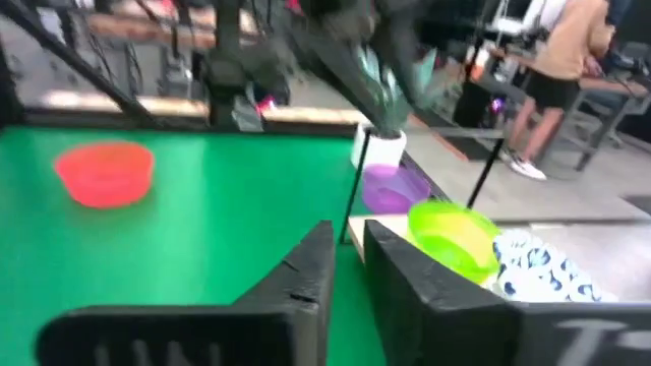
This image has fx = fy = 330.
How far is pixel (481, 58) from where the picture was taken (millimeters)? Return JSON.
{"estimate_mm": 3041}
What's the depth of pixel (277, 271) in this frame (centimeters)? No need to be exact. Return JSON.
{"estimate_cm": 7}
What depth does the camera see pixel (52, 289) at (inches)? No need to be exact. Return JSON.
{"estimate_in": 13}
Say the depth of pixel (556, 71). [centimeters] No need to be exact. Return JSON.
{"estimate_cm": 204}
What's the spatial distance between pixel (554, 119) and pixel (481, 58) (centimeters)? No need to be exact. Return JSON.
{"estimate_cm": 108}
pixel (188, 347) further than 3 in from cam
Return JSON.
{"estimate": false}
